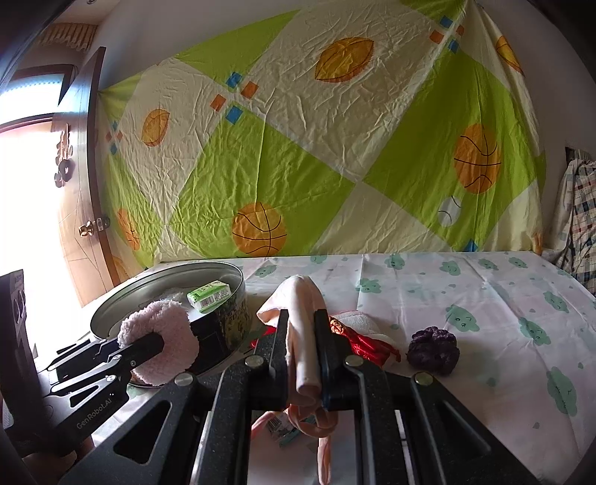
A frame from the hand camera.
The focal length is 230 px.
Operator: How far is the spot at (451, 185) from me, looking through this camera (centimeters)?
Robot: The depth is 40.6 centimeters.
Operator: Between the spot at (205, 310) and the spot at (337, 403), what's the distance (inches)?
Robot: 13.3 inches or so.
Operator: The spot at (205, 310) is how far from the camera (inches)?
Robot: About 13.9 inches from the camera.
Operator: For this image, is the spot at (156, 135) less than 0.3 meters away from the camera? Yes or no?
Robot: no
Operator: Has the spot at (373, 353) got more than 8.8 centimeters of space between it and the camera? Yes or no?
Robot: yes
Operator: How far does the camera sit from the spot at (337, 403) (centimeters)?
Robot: The spot at (337, 403) sits about 6.6 centimeters away.
